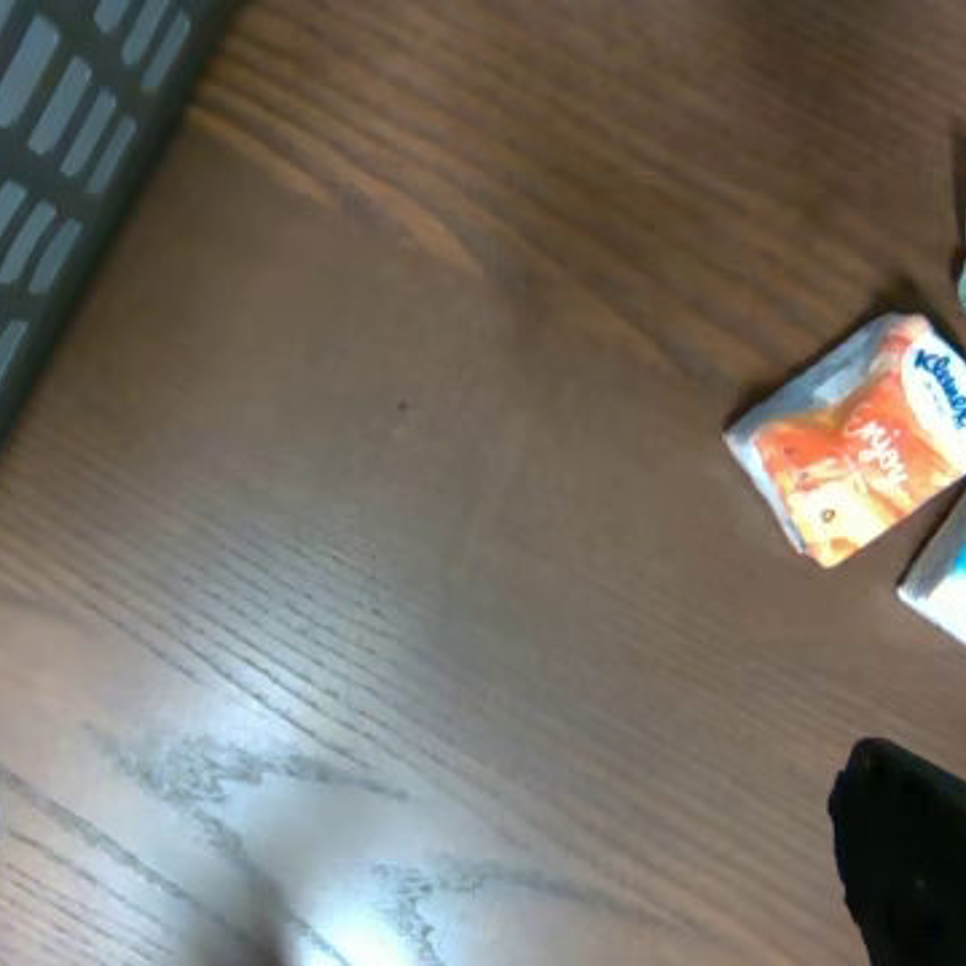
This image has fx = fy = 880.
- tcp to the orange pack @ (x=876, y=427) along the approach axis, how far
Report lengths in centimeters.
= 18.3
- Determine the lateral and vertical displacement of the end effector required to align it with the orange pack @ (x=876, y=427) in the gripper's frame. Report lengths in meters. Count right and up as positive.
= +0.150, -0.032
